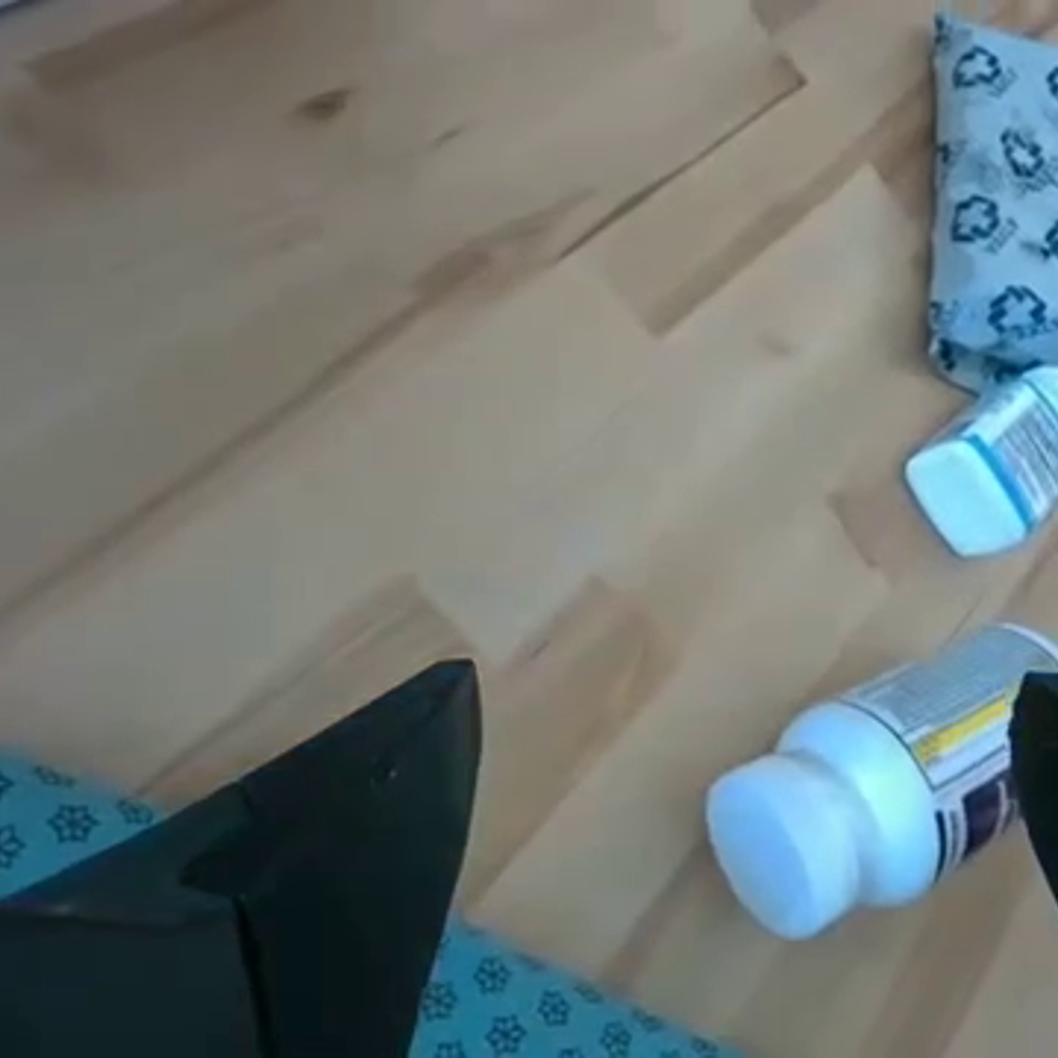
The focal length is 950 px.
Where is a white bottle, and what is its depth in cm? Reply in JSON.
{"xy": [844, 821], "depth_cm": 28.0}
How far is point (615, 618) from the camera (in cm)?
31.8
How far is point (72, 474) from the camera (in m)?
0.25
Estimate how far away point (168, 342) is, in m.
0.27
